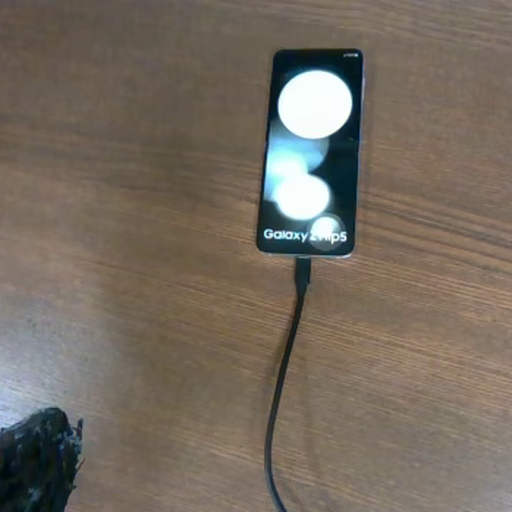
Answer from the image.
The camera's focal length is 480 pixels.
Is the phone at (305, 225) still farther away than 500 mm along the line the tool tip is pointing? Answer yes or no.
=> No
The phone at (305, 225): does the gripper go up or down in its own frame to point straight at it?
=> Down
